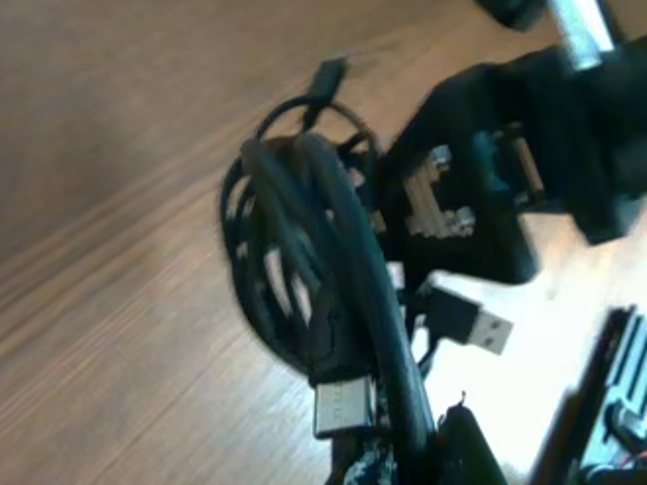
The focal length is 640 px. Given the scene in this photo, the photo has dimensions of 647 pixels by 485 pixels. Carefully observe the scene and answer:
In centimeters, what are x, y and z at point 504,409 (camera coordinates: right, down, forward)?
(13.5, 12.5, 46.6)

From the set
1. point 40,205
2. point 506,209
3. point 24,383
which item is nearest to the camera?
point 506,209

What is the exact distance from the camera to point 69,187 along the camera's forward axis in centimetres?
35.7

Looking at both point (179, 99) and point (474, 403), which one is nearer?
point (179, 99)

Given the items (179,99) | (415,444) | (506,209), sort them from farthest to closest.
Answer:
(179,99)
(506,209)
(415,444)

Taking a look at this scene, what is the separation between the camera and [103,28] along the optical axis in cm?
39.1

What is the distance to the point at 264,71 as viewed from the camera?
442 mm

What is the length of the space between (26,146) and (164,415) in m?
0.15

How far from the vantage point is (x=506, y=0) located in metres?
0.22

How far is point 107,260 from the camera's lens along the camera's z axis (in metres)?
0.35

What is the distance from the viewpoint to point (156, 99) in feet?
1.30

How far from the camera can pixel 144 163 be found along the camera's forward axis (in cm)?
38.1

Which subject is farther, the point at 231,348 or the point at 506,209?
the point at 231,348

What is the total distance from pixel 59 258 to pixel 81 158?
0.06 m

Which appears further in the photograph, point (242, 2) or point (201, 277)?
point (242, 2)

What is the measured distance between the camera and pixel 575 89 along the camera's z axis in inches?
7.71

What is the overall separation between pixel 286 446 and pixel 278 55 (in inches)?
10.15

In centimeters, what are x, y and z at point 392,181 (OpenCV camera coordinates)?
(2.4, -2.1, 22.1)

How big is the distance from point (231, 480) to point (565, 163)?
253 millimetres

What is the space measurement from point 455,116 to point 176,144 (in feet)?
0.79

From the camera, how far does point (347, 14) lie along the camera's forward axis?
1.636 ft

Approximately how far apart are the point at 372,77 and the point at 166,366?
0.869 feet

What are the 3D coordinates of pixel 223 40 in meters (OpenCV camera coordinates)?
(-0.065, -0.134, 0.432)
